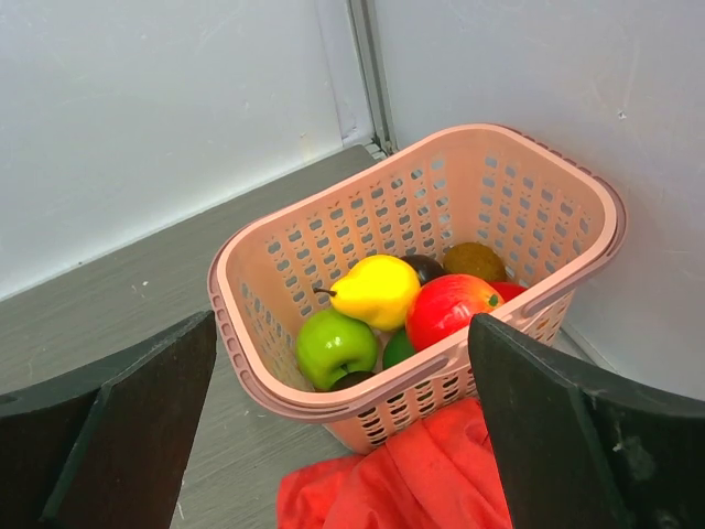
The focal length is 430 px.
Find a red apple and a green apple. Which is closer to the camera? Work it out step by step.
Red apple: pixel (453, 309), depth ~ 33.4 cm
Green apple: pixel (335, 345), depth ~ 39.5 cm
Depths: 33.4 < 39.5
Answer: red apple
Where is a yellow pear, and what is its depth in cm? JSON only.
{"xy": [378, 291], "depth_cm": 39.0}
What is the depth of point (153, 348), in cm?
10.7
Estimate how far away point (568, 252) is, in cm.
35.6
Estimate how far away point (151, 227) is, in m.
0.706
